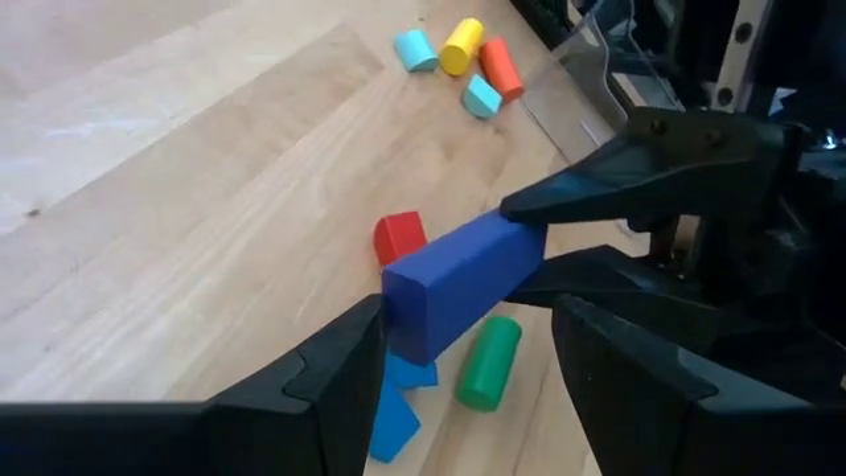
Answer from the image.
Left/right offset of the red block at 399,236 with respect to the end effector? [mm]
Left: 28mm
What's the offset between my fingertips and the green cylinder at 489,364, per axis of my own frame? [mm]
Right: 32mm, down: 121mm, forward: 146mm
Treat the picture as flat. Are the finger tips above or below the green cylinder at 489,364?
Above
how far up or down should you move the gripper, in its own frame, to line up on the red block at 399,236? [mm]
Down: 37mm
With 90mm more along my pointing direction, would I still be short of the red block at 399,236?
Yes
